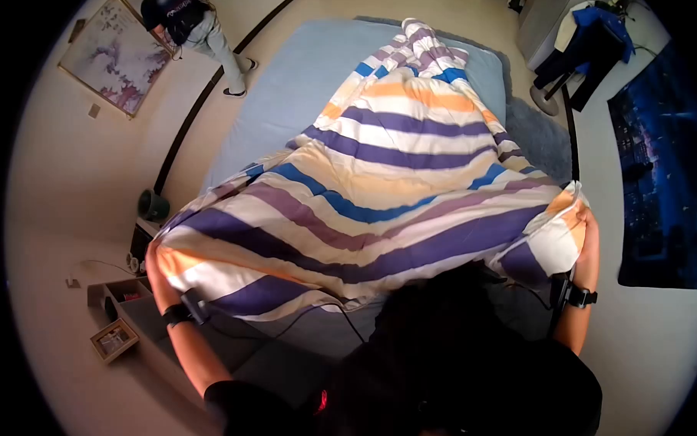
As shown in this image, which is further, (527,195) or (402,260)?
(402,260)

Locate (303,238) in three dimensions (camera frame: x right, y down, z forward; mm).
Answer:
(-145, 64, 745)

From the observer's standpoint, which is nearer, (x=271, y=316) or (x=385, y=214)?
(x=271, y=316)

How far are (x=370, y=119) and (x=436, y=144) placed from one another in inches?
12.22

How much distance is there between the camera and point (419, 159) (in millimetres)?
966

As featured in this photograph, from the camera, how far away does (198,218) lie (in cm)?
45.9

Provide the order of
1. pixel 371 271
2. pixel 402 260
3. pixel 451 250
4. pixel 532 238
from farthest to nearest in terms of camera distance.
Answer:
pixel 371 271 → pixel 402 260 → pixel 451 250 → pixel 532 238

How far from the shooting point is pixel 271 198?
65.0 centimetres

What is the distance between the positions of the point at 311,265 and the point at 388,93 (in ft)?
2.581

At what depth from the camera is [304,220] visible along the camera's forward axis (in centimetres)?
75.5

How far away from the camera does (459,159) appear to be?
2.939 ft

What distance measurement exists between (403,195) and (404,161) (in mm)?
167

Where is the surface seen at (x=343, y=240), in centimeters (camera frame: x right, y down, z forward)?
(-1.8, 7.8, 83.8)

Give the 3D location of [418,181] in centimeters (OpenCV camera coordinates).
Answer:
(28.7, -15.5, 94.5)

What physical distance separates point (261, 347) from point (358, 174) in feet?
2.684

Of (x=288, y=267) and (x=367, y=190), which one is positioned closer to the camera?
(x=288, y=267)

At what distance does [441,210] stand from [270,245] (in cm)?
51.3

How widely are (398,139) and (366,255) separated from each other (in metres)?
0.517

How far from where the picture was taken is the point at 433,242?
20.90 inches

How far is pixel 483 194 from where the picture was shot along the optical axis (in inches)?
21.88

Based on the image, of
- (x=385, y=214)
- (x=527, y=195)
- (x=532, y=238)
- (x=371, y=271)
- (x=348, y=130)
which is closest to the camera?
(x=532, y=238)

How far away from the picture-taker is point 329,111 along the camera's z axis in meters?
1.045

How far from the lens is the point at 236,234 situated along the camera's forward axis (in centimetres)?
54.4
